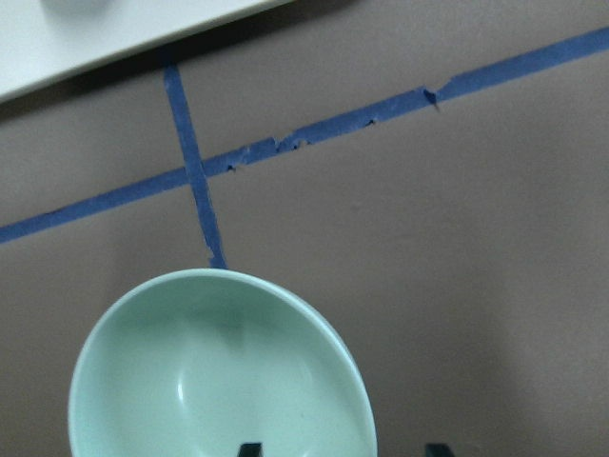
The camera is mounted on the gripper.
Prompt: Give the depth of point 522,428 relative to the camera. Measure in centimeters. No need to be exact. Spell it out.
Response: Twenty centimetres.

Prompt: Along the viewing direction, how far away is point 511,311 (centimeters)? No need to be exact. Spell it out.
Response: Twenty centimetres.

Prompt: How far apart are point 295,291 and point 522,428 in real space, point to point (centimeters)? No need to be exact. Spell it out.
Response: Twelve centimetres.

